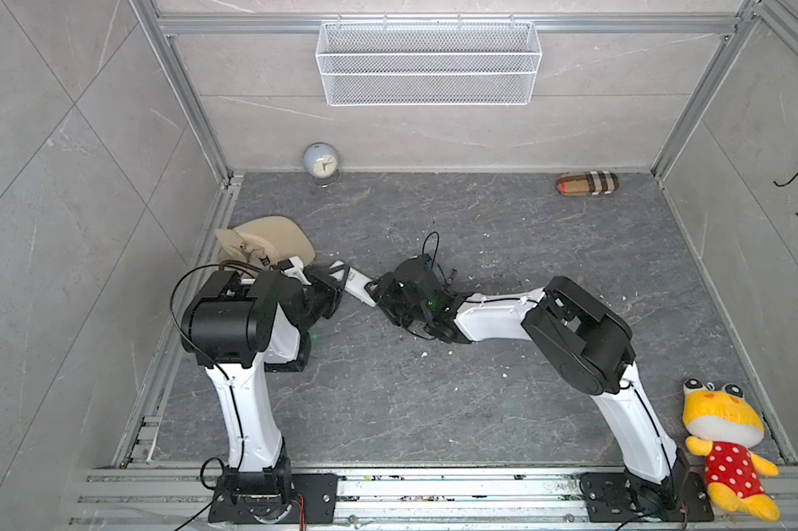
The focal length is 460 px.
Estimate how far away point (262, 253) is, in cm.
104.5
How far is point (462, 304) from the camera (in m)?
0.750
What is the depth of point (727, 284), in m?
1.025
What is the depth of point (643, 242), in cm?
109.2
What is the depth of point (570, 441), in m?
0.811
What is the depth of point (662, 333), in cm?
94.3
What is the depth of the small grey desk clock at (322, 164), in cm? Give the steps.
Actual span ≈ 12.3 cm
Opposite edges: (314, 141), (329, 186)
Apparent span = √((329 - 314)² + (186 - 141)²) = 47 px
Depth = focal length · actual span / apparent span = 460 · 12.3 / 47 = 120.4 cm
